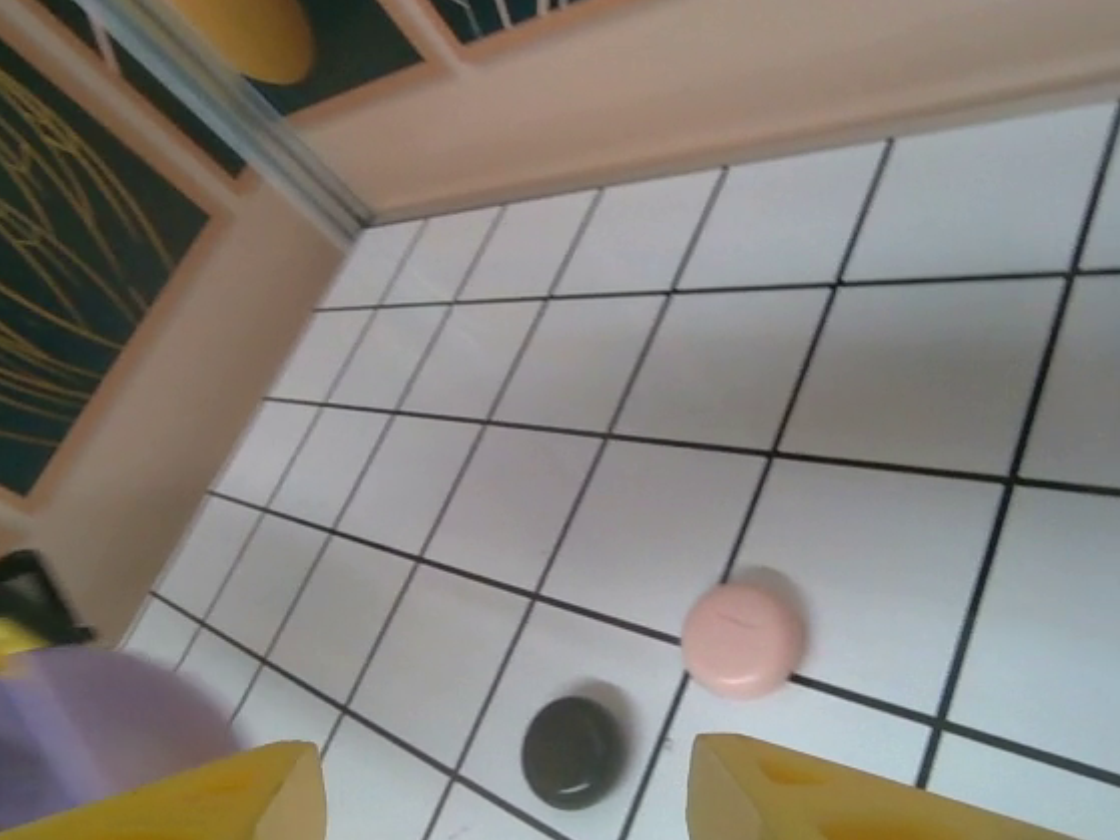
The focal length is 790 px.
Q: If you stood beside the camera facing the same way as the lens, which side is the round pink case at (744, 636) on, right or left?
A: right
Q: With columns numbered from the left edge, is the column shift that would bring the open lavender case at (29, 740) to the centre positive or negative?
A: positive
